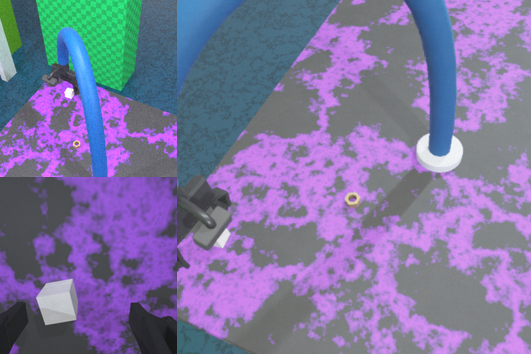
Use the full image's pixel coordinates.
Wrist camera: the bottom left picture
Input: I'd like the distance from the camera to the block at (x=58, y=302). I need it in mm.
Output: 112 mm
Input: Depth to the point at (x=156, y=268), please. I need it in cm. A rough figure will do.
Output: 14 cm
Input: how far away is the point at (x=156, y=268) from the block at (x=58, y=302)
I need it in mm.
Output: 109 mm
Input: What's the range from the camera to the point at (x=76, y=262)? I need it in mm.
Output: 133 mm
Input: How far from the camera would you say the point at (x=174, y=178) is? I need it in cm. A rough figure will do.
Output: 11 cm
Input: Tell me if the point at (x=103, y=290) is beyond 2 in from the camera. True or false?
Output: true
